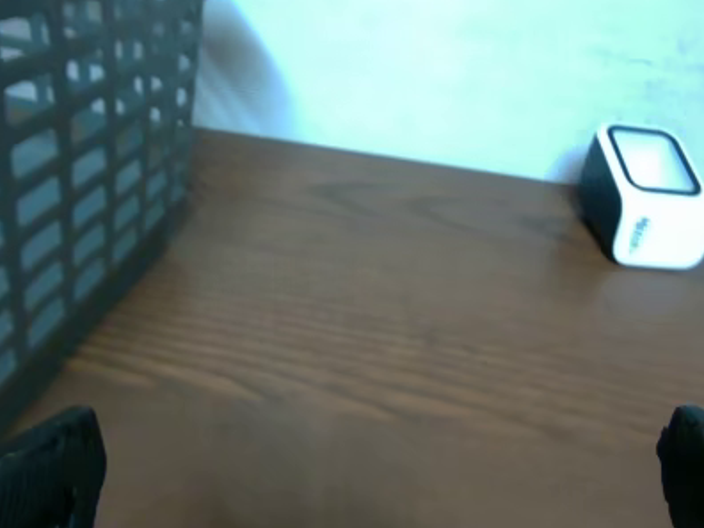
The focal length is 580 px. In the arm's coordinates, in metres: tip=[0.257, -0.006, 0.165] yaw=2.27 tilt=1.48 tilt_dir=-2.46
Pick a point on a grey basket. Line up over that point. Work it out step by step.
Grey basket: pixel (4, 29)
Where the gripper would land: below the image
Error right in the image ≈ -0.131 m
Error up in the image ≈ 0.138 m
Image right, in the arm's axes = (cos(yaw), sin(yaw)) = (cos(2.27), sin(2.27)) = (-0.644, 0.765)
Image up, in the arm's axes = (-sin(yaw), cos(yaw)) = (-0.765, -0.644)
Move = error right * image right + error up * image up = -0.131 * (-0.644, 0.765) + 0.138 * (-0.765, -0.644) = (-0.021, -0.189) m
Target = tip + move = (0.257, -0.006) + (-0.021, -0.189) = (0.236, -0.195) m
Distance to move = sqrt((-0.021)^2 + (-0.189)^2) = 0.190 m
Lined up to begin with (within 0.02 m)? 0.190 >= 0.02, so no
